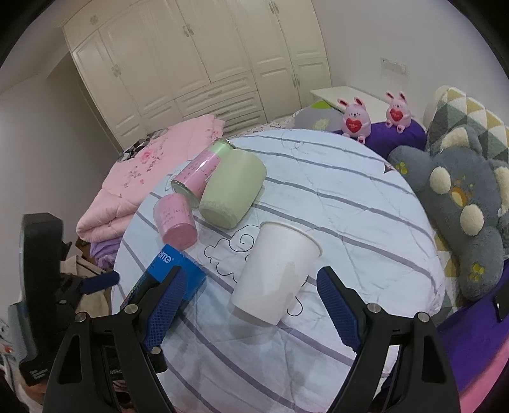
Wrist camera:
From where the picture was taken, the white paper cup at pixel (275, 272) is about 6.5 inches away.
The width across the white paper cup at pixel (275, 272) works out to 2.3 inches.
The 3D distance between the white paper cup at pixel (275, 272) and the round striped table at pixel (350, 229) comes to 5.0 inches.
